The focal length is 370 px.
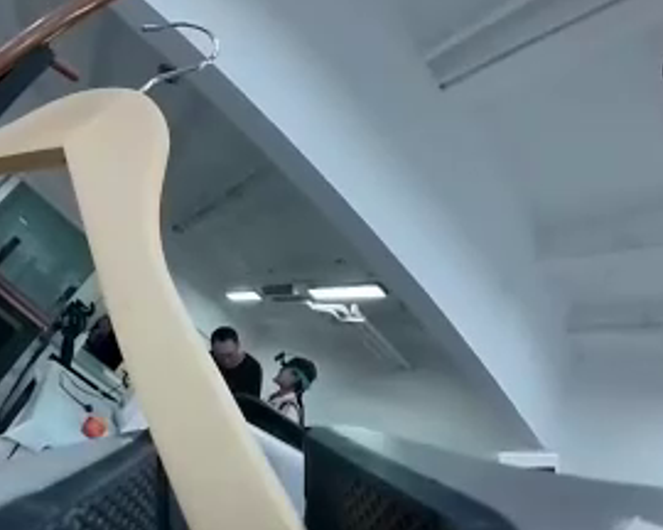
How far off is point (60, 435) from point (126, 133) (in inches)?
42.03

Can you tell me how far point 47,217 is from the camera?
4.245 metres

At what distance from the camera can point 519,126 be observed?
2.270 metres

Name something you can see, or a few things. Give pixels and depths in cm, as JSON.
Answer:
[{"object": "rack", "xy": [18, 55], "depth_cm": 29.9}]

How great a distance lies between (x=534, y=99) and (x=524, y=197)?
29.69 inches

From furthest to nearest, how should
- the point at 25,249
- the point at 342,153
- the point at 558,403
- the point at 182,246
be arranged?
the point at 182,246 → the point at 25,249 → the point at 558,403 → the point at 342,153

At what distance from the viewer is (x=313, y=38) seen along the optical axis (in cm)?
174.4

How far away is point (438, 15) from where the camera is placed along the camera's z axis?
199.5 centimetres

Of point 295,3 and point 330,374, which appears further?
point 330,374

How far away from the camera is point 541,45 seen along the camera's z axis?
1844 mm

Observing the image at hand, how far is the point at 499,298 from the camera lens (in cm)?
245.7

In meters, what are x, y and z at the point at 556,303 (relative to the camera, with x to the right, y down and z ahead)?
(1.933, 0.323, 3.113)

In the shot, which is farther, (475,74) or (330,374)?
(330,374)

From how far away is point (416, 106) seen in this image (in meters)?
2.165

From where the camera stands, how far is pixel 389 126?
198.7cm

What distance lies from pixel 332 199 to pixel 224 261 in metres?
4.030

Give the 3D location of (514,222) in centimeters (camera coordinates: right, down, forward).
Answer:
(134.3, -30.2, 270.6)

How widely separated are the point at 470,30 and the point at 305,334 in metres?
4.439
